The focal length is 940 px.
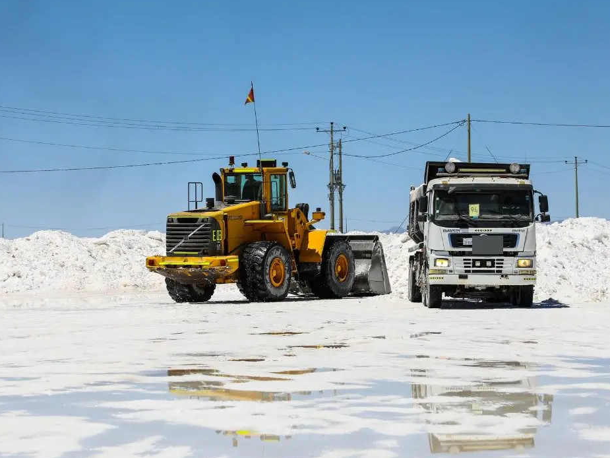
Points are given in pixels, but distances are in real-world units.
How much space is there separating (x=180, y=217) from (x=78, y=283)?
12.6 metres

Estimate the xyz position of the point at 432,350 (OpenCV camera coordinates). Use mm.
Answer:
(1649, 1577, 12182)

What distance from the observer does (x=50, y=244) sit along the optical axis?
4298 cm

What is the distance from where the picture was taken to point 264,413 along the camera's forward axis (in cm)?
757

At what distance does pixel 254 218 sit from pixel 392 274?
25.1ft

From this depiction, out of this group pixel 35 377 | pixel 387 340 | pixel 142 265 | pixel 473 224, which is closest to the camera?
pixel 35 377

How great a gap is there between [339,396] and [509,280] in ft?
42.4

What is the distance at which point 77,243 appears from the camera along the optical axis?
43928 millimetres

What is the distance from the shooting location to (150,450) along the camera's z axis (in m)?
6.17

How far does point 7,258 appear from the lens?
39.1 meters

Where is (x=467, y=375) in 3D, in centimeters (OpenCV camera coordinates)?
(168, 151, 969)

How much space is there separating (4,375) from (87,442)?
13.1ft

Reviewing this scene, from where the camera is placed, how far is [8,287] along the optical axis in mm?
34894

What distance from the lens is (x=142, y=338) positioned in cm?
1445

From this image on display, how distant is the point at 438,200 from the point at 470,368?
35.4 ft

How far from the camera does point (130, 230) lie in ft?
171

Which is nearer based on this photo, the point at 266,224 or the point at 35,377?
the point at 35,377

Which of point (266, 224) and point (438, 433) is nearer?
point (438, 433)

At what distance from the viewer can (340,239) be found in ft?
92.7

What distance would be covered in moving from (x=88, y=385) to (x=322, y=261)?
60.6 ft

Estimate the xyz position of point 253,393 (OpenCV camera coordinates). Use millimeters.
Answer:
(-472, 1511, 8607)

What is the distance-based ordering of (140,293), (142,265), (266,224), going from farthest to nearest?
(142,265), (140,293), (266,224)

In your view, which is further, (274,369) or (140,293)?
(140,293)
